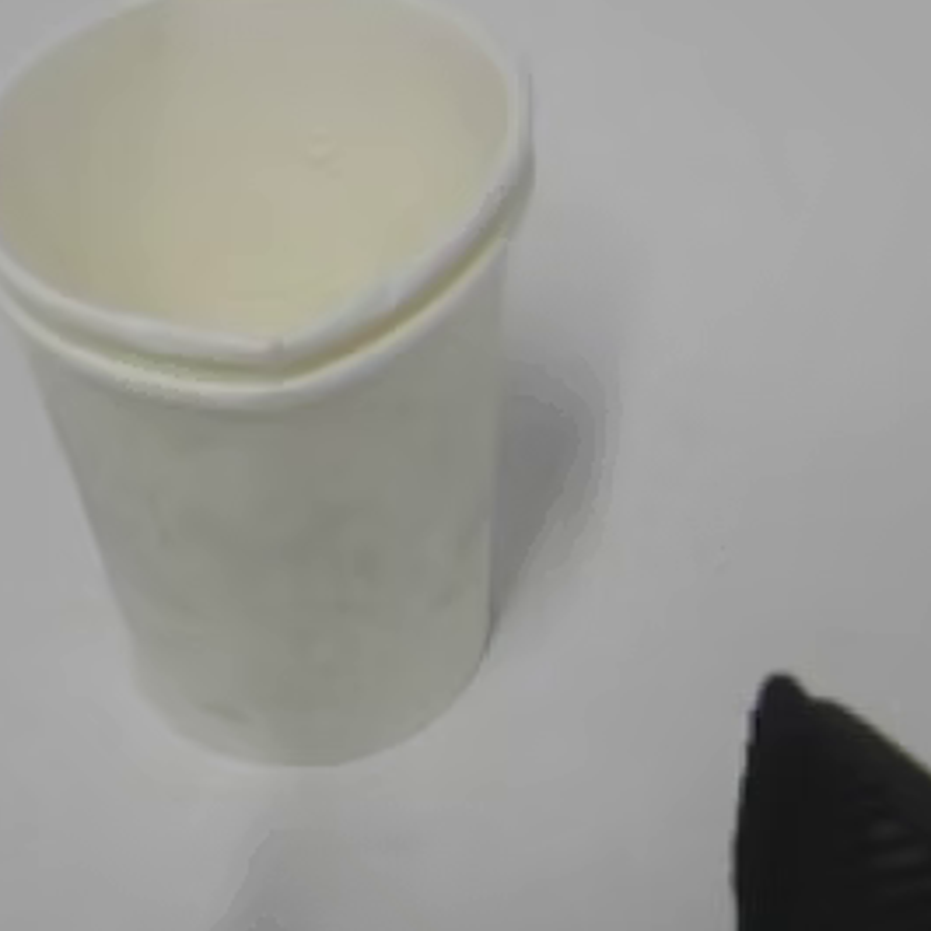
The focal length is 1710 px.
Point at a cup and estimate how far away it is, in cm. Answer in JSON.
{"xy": [250, 190], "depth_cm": 24.1}
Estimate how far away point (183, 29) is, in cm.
22.6
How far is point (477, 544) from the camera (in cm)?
23.1
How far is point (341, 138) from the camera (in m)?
0.233
